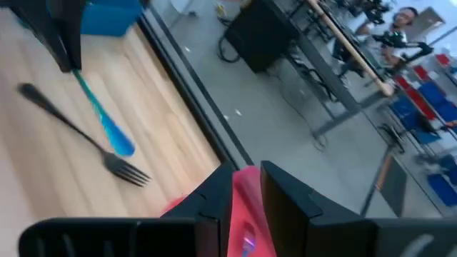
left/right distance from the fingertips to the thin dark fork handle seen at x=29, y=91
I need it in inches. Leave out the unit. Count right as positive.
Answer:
-10.7
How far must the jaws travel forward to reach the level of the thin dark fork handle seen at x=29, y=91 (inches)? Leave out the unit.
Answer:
8.1
